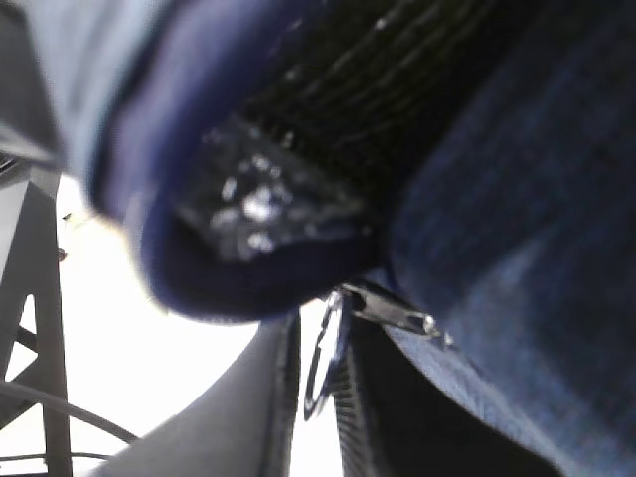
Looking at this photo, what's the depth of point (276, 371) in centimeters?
8.4 cm

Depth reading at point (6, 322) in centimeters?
34.8 cm

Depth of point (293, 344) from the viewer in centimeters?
9.6 cm

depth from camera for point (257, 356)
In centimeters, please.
8.8 cm

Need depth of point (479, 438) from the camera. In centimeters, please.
6.3 cm

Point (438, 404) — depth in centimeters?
7.3 cm

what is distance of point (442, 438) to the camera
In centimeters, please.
6.3 cm

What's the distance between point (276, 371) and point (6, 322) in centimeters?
34.4 cm

